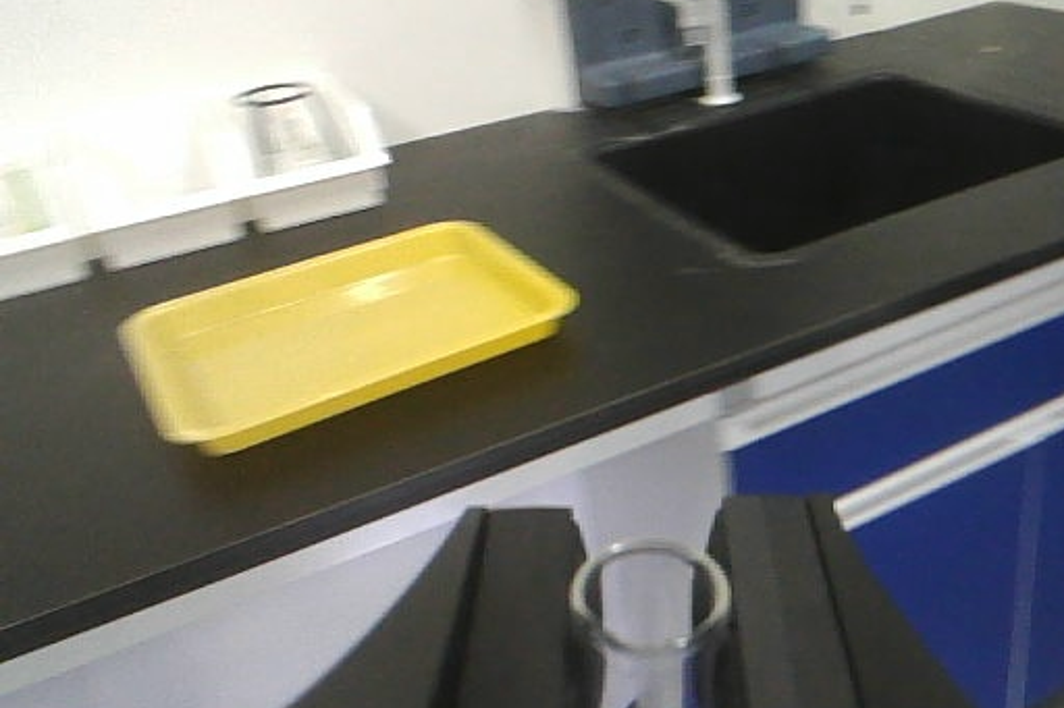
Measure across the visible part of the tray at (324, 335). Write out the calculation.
Actual size ≈ 33.2 cm
Edge pixels: (145, 395), (535, 265)
Apparent size = √((535 − 145)² + (395 − 265)²) = 411 px
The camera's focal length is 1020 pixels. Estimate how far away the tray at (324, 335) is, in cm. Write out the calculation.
Depth = focal length × actual size ÷ apparent size = 1020 × 33.2 ÷ 411 = 82.4 cm
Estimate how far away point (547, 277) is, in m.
0.902
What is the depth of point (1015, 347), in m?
1.028
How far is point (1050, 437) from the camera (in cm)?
111.5
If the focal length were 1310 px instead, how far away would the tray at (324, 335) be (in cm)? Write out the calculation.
Depth = focal length × actual size ÷ apparent size = 1310 × 33.2 ÷ 411 = 105.8 cm
